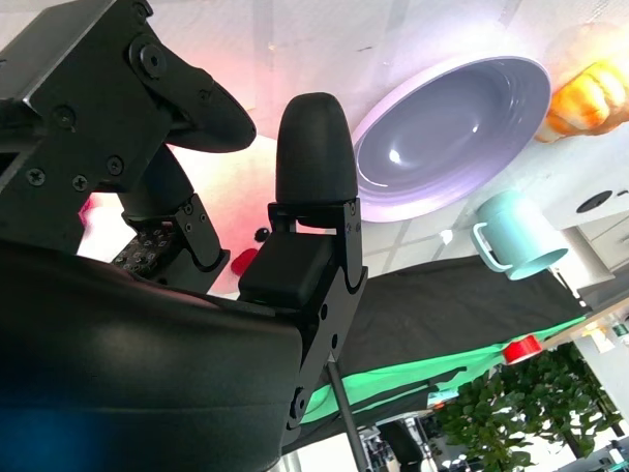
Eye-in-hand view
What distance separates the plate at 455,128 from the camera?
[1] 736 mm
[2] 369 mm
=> 2
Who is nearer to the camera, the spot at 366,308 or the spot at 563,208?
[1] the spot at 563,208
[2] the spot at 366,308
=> 1
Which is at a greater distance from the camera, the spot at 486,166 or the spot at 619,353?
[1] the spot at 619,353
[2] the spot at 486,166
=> 1
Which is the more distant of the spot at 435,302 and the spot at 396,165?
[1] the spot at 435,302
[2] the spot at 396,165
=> 1
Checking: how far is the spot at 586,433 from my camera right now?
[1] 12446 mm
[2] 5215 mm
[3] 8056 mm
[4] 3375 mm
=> 4
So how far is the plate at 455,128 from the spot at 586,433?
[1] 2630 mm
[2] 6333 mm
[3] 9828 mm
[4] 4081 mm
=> 4
